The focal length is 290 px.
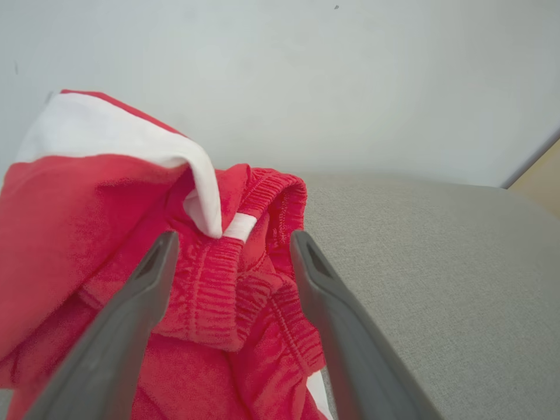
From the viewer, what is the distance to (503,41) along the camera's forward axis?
493mm

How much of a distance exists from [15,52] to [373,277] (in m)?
0.460

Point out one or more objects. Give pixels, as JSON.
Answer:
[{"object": "elastic waistband", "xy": [220, 280]}]

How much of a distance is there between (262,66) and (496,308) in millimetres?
393

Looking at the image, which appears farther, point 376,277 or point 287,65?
point 287,65

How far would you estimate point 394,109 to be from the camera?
524 millimetres

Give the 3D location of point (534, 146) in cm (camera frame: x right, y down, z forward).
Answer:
(59.3, -14.7, 72.2)

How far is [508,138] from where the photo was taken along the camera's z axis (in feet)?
2.202

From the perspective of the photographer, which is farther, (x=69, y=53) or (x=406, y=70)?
(x=406, y=70)

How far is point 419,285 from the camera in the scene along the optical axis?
0.874 feet

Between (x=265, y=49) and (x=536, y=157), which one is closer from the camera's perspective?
(x=265, y=49)

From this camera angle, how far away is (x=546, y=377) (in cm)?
24.2

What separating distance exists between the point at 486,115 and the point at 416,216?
385 millimetres

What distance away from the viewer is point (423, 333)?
0.227 m

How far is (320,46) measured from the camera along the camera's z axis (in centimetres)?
41.3

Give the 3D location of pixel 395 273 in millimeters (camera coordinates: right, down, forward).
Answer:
(105, 58, 267)

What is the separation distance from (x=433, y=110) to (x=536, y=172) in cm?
37.5

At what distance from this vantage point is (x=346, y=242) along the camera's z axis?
27.5cm
